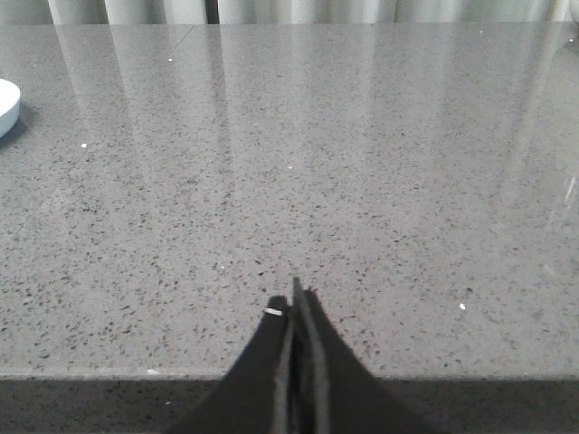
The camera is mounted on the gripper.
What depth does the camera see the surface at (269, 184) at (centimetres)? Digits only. 28.4
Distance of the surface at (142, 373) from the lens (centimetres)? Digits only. 16.9
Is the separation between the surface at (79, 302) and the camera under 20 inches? Yes.
